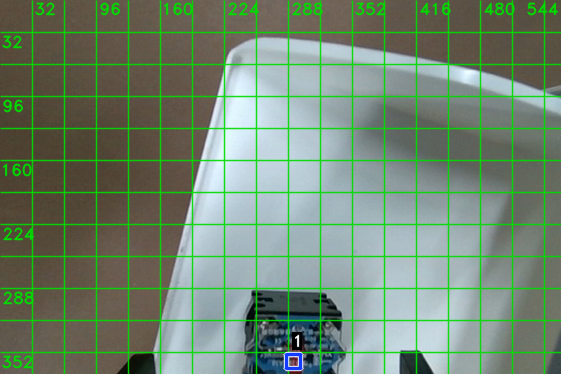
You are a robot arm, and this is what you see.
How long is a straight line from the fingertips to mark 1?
10 millimetres
